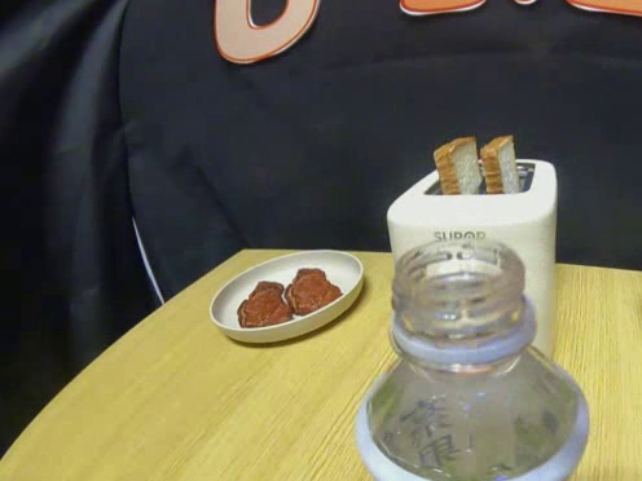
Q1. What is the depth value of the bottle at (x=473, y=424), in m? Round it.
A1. about 0.08 m

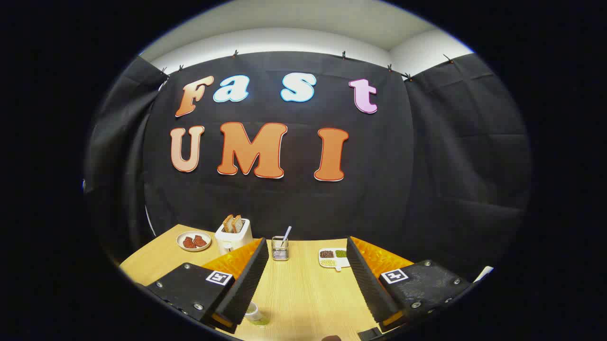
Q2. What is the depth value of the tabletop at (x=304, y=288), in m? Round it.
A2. about 0.38 m

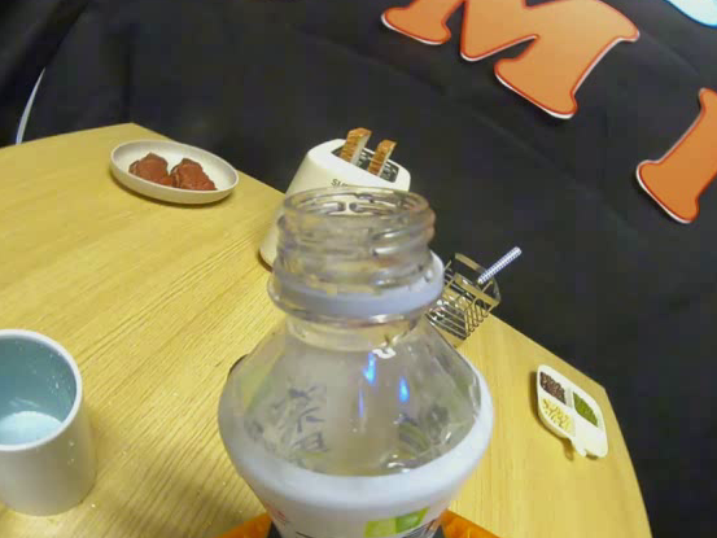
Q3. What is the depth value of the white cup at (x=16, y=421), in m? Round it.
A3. about 0.18 m

